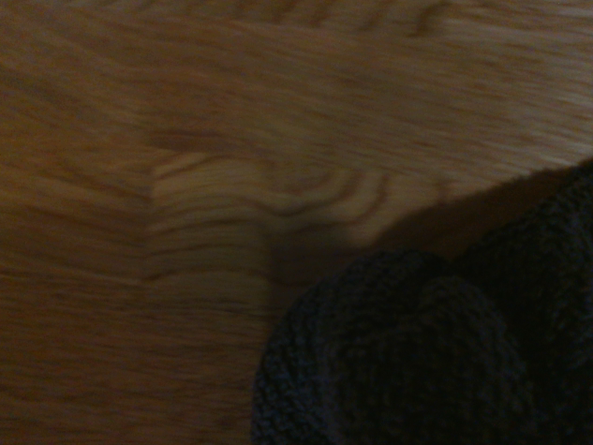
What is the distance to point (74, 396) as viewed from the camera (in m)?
0.188

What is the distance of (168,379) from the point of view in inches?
7.29

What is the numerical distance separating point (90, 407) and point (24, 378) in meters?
0.025

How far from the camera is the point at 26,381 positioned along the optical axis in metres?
0.189

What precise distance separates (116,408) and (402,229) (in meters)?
0.109

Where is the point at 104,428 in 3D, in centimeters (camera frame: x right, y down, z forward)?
(-6.2, 6.7, 18.6)

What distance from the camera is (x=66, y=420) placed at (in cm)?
18.7

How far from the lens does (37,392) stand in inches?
7.44

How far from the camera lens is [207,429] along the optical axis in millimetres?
182

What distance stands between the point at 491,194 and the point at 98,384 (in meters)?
0.140

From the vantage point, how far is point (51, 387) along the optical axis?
7.43 inches

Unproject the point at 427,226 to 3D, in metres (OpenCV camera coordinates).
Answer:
(0.042, 0.001, 0.181)

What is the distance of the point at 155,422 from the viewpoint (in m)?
0.184

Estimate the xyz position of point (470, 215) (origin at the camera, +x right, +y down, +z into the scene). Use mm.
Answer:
(55, -2, 180)

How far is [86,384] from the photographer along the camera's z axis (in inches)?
7.39
